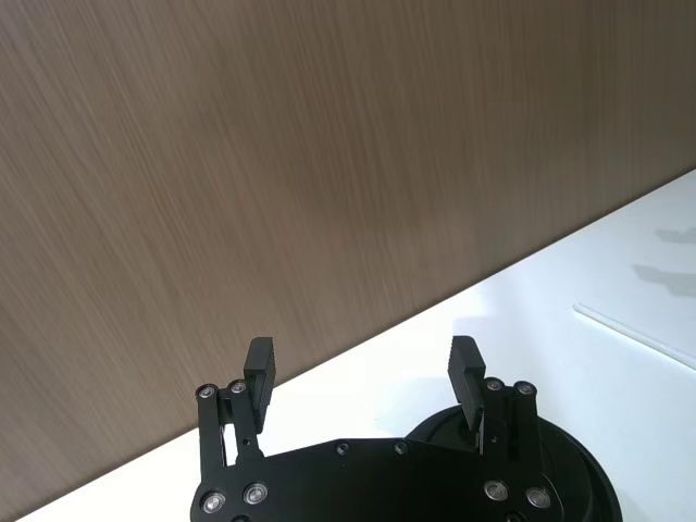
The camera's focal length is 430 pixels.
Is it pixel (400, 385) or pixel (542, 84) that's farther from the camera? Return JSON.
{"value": "pixel (542, 84)"}
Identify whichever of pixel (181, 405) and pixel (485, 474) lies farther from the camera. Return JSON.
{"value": "pixel (181, 405)"}
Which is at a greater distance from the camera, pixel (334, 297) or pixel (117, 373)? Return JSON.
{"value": "pixel (334, 297)"}
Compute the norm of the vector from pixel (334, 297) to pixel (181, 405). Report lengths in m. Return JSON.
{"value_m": 0.171}
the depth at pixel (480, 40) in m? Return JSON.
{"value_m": 0.396}
